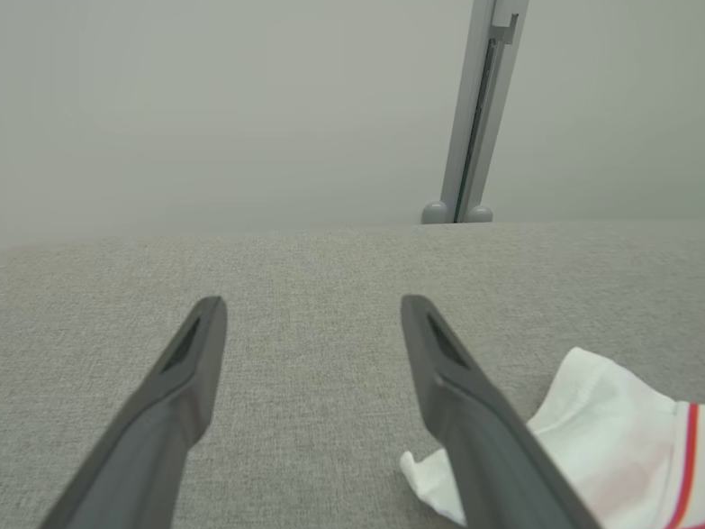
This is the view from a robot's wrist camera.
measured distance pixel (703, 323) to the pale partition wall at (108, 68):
671mm.
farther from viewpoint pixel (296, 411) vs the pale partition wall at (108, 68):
The pale partition wall at (108, 68).
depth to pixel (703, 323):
269mm.
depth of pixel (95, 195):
652mm.
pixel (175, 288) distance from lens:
292mm.
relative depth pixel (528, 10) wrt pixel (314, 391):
357mm.
